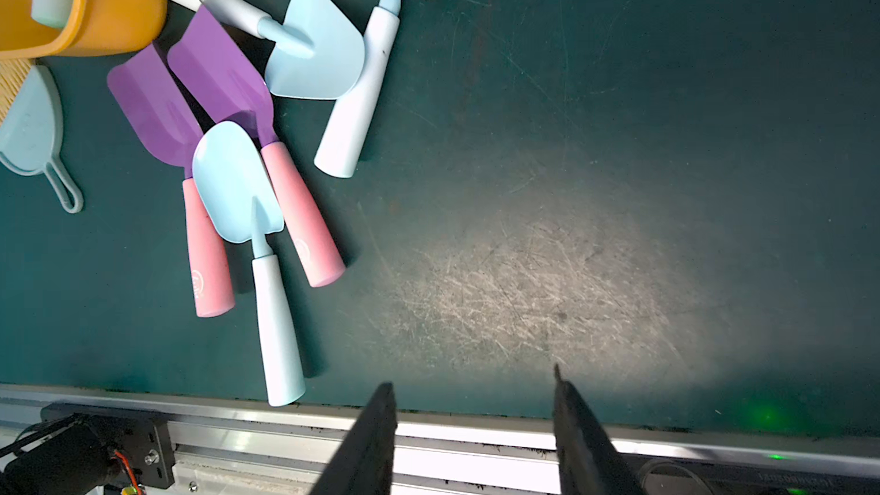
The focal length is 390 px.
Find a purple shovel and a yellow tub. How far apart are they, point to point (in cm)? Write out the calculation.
Purple shovel: at (141, 83), depth: about 30.6 cm
Yellow tub: at (115, 18), depth: about 27.8 cm
Offset across the image: about 3.6 cm
Depth offset = 30.6 - 27.8 = 2.8 cm
Total distance = sqrt(offset across the image^2 + depth offset^2) = sqrt(3.6^2 + 2.8^2) = 4.6 cm
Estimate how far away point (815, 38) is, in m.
0.186
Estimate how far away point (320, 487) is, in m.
0.065
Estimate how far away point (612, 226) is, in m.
0.224
